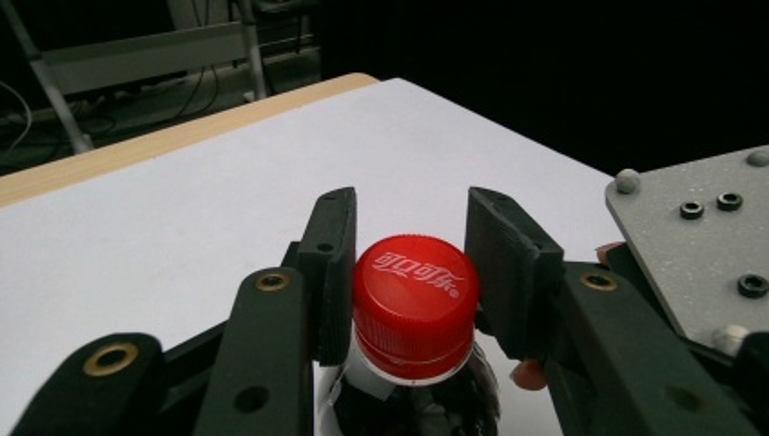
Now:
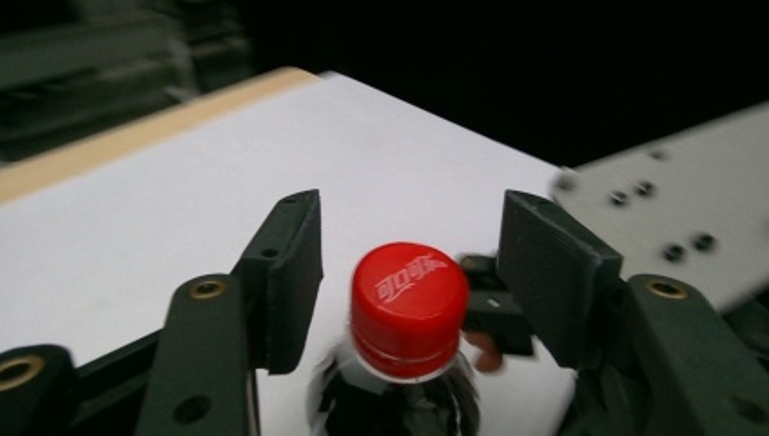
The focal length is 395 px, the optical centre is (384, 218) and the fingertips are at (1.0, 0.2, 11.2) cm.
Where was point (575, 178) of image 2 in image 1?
[637, 181]
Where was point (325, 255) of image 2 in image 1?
[359, 250]
